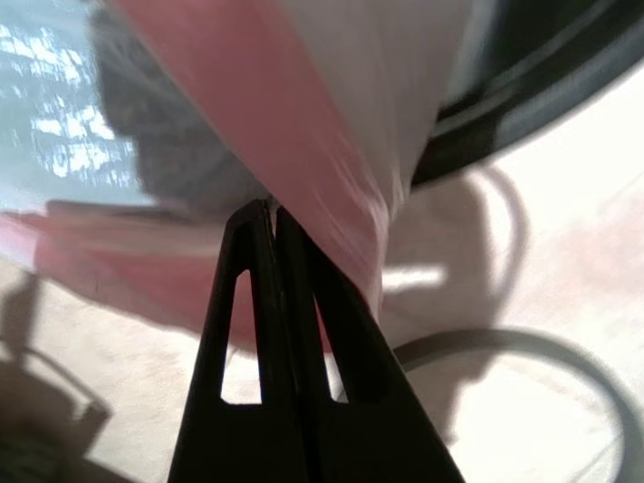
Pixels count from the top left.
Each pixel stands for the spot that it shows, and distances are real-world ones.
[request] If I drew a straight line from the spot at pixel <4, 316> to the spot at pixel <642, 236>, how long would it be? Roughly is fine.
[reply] 483 millimeters.
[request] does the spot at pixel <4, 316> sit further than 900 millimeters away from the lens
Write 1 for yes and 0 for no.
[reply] 0
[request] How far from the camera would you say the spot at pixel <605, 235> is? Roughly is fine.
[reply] 438 millimeters.
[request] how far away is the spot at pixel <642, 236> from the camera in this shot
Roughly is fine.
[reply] 439 millimeters.
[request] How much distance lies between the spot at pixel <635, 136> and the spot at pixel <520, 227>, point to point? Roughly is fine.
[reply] 88 millimeters.
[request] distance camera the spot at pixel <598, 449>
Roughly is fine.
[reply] 505 millimeters.
